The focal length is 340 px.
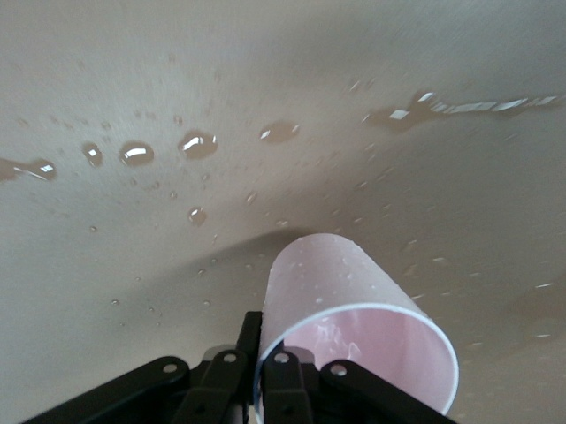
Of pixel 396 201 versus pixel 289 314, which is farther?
pixel 396 201

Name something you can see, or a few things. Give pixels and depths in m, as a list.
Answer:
- small round pale-pink plastic cup [354, 328]: 0.190 m

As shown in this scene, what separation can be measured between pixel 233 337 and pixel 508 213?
20.3cm

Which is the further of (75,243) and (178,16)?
(75,243)

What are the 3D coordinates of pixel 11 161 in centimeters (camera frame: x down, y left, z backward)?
(-3.2, 16.0, -19.8)

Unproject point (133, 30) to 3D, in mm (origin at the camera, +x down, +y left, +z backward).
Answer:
(-96, 79, -175)

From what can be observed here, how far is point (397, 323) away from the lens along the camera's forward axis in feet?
0.539

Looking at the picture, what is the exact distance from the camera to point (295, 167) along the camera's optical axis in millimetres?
202

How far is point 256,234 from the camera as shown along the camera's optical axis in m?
0.218

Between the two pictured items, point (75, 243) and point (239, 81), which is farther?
point (75, 243)

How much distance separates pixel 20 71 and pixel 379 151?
0.201 meters

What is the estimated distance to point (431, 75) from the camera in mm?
186

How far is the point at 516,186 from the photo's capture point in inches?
8.25

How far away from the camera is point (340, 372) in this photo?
0.108 m

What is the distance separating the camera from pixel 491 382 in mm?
267

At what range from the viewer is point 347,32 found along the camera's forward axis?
0.177m

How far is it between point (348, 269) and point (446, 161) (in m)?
0.108

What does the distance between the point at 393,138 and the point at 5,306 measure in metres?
0.279
